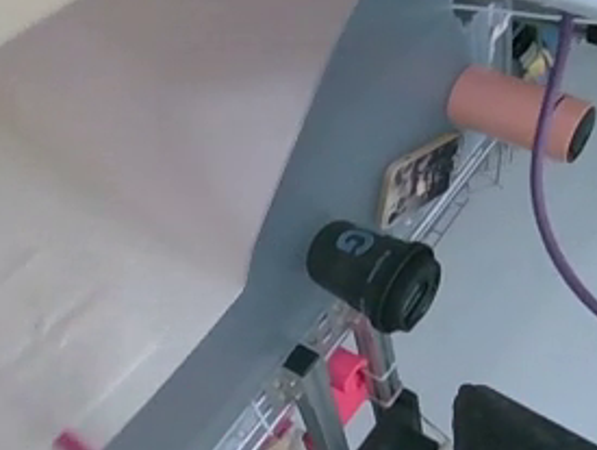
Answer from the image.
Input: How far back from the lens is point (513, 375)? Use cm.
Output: ~246.0 cm
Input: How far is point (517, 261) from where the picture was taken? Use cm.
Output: ~263.8 cm
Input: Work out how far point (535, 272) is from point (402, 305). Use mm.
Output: ~1954 mm
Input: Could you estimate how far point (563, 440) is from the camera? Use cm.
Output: ~11.3 cm
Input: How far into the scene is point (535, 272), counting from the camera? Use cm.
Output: ~261.4 cm
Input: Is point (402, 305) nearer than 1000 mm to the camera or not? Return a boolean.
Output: true
